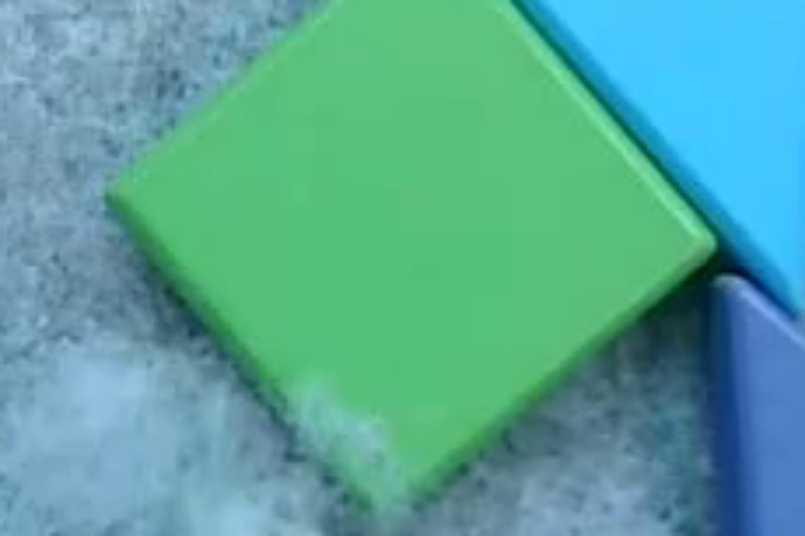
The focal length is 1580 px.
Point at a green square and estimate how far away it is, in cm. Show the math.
Pixel: (407, 215)
Endpoints: (244, 362), (577, 78)
Size in the image = sqrt((577 - 244)^2 + (362 - 78)^2) = 438 px
Actual size ≈ 3.4 cm
Distance = focal length * actual size / size in the image = 1580 * 3.4 / 438 = 12.3 cm
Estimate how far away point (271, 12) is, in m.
0.133
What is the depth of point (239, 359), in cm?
12.3
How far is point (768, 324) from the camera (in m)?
0.119
